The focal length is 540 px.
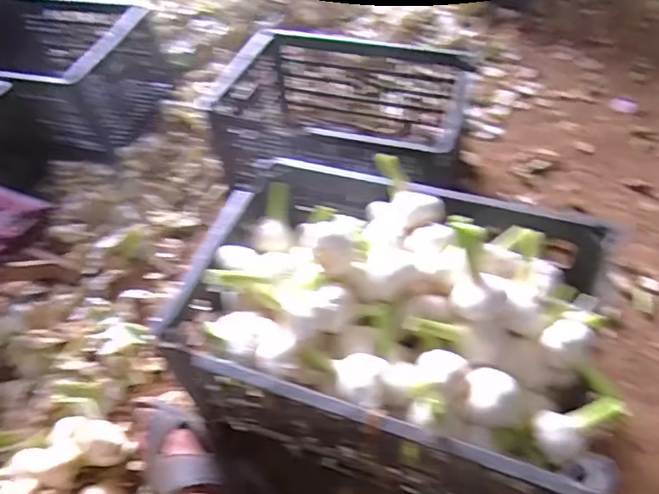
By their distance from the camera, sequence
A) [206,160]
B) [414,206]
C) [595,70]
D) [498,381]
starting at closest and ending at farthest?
[498,381] → [414,206] → [206,160] → [595,70]

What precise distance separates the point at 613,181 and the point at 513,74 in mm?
386

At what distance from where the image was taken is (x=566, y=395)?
0.569 meters

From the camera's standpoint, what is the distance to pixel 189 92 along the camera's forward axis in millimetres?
1307

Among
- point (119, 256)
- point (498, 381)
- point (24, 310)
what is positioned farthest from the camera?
point (119, 256)

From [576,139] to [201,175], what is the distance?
2.612 ft

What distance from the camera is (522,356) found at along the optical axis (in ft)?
1.891

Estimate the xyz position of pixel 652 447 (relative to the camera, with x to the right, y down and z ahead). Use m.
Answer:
(0.454, 0.282, 0.760)

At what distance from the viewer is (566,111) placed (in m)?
1.194

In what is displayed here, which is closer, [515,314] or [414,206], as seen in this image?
[515,314]

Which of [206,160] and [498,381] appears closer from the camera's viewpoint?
[498,381]

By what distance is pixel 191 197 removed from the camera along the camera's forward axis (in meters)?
1.163

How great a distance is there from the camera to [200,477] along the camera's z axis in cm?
69.1

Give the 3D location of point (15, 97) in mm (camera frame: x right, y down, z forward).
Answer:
(-635, -303, 1094)

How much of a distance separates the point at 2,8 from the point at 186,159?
2.644 ft

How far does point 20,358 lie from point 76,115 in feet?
1.775

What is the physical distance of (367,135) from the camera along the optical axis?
1.130 meters

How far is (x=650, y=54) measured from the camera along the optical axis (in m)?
1.367

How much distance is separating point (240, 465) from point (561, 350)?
416 millimetres

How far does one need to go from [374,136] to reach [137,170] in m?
0.516

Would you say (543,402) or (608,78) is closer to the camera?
(543,402)

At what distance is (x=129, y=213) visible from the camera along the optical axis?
1127mm

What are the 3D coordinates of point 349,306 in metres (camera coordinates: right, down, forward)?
(0.023, 0.068, 0.610)
